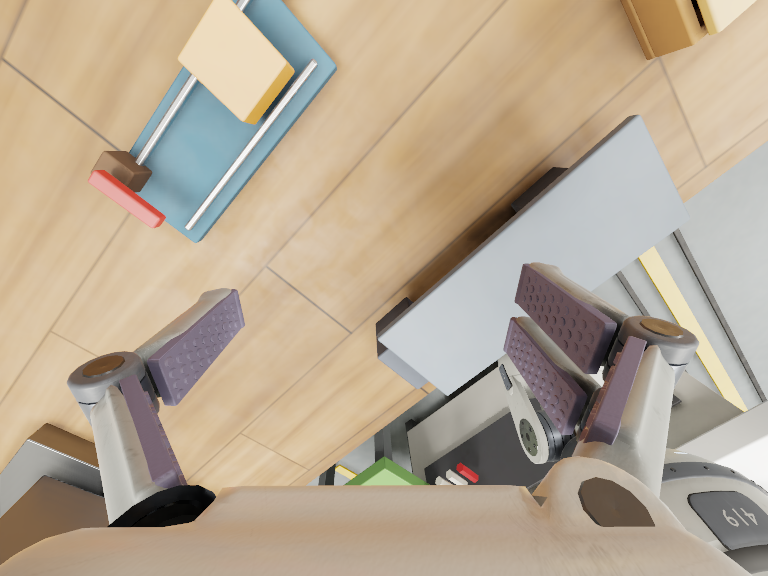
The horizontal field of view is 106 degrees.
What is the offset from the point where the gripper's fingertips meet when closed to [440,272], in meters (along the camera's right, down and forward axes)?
(0.064, -0.026, 0.185)

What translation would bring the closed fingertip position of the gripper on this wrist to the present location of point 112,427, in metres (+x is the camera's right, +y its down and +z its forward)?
(-0.058, 0.022, -0.066)

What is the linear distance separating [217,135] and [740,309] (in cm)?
221.9

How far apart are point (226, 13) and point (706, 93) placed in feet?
1.281

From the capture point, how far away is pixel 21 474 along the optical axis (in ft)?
1.218

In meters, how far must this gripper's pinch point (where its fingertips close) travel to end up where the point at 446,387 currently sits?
0.190

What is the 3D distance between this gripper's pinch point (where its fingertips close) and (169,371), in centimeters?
7.7

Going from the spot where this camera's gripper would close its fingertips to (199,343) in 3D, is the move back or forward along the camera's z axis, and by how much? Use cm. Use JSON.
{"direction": "back", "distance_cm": 3.1}

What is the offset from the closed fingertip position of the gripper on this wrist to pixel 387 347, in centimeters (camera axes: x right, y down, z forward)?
(0.6, 4.5, 13.2)

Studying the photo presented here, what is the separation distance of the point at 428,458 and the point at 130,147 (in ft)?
4.755

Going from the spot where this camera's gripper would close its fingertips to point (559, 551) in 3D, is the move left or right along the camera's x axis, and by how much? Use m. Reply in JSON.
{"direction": "right", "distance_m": 0.021}

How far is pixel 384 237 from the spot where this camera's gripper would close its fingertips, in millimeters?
176

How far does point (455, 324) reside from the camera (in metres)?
0.256

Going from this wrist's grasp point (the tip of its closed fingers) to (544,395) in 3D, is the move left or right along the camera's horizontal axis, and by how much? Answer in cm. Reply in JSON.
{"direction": "right", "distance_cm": 6.1}

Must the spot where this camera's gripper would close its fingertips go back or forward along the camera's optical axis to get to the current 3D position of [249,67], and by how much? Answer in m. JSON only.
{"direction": "forward", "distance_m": 0.060}

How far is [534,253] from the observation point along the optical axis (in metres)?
0.232

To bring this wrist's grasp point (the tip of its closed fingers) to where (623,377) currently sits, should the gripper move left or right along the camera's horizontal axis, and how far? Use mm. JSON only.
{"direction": "right", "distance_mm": 52}

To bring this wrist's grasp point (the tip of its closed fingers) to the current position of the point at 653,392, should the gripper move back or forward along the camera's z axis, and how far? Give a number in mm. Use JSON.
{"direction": "back", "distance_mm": 71}

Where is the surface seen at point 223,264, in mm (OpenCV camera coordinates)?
(-164, -24, 297)

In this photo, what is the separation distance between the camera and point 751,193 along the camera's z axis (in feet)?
3.852
